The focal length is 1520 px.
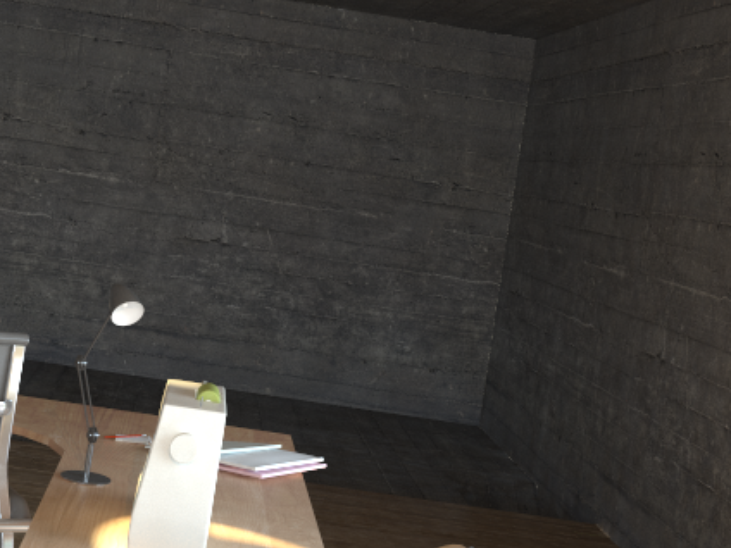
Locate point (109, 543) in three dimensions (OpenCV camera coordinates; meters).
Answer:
(-0.45, 0.47, 2.72)

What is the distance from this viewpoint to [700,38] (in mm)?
6677

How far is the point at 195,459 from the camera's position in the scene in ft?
8.78

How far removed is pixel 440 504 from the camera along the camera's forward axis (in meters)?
7.21

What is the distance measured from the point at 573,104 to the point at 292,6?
216 centimetres

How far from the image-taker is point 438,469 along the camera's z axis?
27.9ft

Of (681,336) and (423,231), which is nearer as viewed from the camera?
(681,336)

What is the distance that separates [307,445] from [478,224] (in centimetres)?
233

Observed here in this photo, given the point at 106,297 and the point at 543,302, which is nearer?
the point at 543,302

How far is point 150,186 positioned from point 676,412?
459 cm

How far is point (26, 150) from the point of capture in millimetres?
9854

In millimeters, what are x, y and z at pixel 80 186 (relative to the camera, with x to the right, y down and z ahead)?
(-1873, -568, 9911)

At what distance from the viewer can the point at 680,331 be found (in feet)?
21.3

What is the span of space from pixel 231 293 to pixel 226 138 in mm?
1022

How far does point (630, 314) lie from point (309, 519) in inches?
168

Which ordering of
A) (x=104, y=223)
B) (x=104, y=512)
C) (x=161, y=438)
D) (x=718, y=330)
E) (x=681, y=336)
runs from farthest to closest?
(x=104, y=223), (x=681, y=336), (x=718, y=330), (x=104, y=512), (x=161, y=438)

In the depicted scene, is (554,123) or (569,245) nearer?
(569,245)

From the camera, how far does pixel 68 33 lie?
982 centimetres

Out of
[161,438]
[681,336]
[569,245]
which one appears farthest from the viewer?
[569,245]

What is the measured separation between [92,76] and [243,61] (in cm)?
100

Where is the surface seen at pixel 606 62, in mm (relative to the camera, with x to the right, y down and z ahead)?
(1302, -1145, 8242)

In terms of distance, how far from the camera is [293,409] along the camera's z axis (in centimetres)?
974

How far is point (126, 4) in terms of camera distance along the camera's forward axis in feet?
32.3
